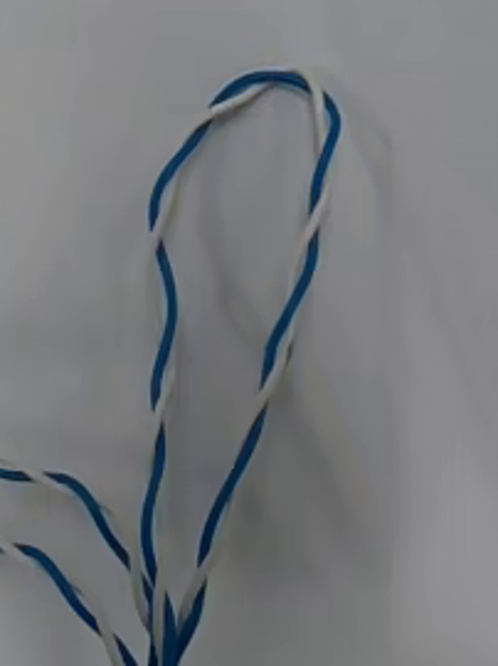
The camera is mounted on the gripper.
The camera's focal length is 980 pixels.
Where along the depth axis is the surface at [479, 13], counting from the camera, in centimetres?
About 10 cm
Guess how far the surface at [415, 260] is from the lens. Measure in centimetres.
About 11 cm
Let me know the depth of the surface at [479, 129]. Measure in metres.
About 0.11 m
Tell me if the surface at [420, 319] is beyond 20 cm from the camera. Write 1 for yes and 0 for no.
0
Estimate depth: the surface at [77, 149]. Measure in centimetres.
About 11 cm
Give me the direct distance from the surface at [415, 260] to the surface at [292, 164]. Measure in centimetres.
About 2 cm
